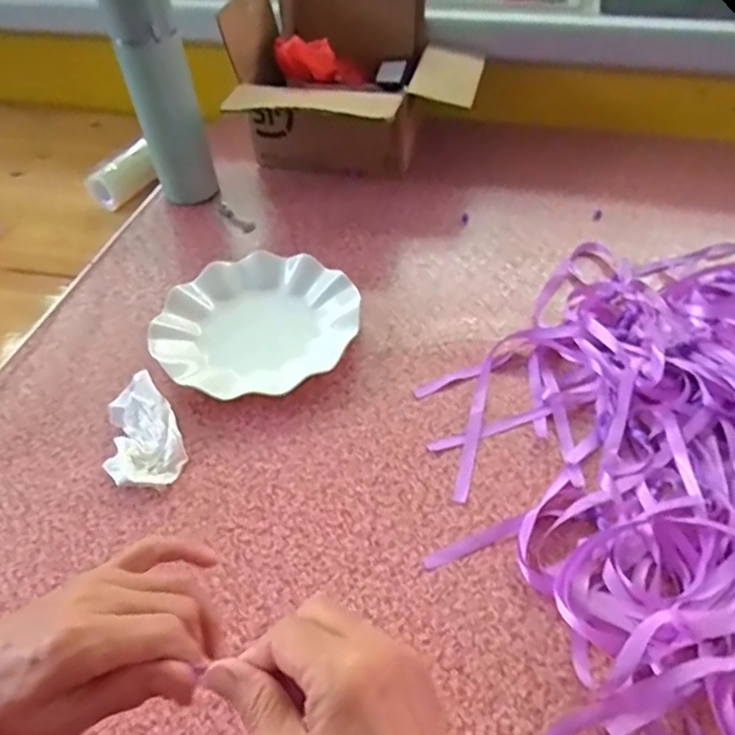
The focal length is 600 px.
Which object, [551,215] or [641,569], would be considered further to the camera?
[551,215]

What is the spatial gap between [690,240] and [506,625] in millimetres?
476

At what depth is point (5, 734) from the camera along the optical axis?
276 mm

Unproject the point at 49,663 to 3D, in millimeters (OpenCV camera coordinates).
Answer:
(-143, 134, 275)

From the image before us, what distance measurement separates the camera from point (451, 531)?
17.01 inches

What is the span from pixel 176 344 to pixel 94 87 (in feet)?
2.614

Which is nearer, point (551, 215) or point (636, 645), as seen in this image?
point (636, 645)

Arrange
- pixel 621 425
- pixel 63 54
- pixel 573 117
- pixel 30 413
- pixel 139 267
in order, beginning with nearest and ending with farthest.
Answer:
pixel 621 425 → pixel 30 413 → pixel 139 267 → pixel 573 117 → pixel 63 54

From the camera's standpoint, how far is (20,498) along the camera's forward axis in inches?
18.54

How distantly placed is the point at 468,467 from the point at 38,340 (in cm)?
42.1

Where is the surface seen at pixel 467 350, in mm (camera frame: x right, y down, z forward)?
(91, -16, 547)

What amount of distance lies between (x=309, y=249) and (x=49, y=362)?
278 mm

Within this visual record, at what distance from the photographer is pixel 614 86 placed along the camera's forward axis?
0.708m

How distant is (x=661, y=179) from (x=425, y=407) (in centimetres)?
43.6

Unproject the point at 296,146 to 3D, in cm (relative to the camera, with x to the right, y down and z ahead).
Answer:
(-8.6, -27.0, 74.0)

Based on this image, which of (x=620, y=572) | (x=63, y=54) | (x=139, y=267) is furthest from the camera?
(x=63, y=54)

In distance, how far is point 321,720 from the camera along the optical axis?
244 mm

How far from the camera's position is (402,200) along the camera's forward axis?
27.39 inches

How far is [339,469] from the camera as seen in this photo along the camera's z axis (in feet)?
1.544

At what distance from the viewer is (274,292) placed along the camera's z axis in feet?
1.967

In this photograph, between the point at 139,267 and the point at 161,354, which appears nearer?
the point at 161,354

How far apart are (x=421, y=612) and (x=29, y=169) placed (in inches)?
33.39

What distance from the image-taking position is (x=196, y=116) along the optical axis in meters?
0.664
